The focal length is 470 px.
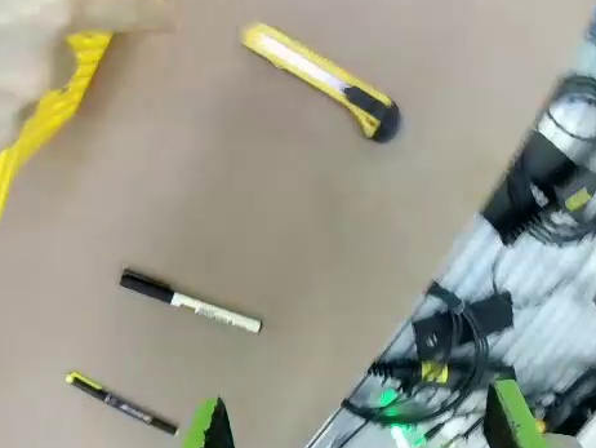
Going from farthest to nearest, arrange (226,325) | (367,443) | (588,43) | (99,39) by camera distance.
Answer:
(367,443), (588,43), (226,325), (99,39)

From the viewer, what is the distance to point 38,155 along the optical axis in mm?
365

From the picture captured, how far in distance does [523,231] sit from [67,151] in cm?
53.4

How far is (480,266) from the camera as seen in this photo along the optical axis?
0.61m

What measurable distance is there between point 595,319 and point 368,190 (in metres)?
0.55

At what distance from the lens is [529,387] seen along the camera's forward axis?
68.7 centimetres

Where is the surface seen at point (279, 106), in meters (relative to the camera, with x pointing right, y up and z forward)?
(-0.016, 0.096, 0.376)

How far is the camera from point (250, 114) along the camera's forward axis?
1.231 ft

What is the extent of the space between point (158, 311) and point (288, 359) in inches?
5.37

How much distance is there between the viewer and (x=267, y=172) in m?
0.39

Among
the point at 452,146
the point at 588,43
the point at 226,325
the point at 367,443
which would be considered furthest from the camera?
the point at 367,443

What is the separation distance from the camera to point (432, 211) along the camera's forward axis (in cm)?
41.7

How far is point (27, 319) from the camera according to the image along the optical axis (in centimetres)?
41.1

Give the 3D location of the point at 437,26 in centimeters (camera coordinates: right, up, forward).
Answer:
(11.7, 17.1, 36.5)

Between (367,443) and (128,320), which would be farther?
(367,443)

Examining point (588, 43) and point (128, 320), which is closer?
point (128, 320)

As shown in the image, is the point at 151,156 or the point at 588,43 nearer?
the point at 151,156

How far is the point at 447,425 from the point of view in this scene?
0.64 m

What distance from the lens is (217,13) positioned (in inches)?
13.66

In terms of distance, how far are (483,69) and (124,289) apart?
0.38 meters

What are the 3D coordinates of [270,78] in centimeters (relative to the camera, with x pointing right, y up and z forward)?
(-2.3, 11.8, 36.8)

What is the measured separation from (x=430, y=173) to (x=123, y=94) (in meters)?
0.27

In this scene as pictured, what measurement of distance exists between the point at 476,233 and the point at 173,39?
44.6 centimetres
